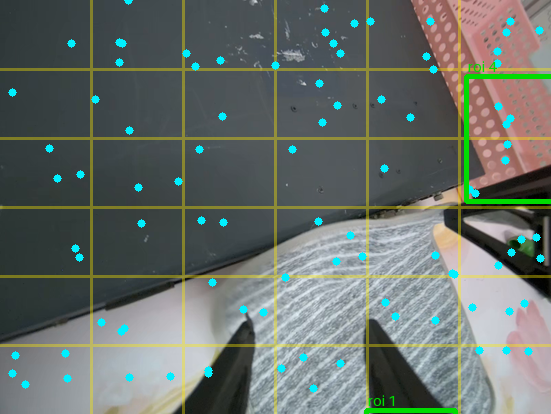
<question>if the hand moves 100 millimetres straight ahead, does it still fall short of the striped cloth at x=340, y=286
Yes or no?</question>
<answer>No</answer>
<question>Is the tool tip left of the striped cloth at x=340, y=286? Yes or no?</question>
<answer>Yes</answer>
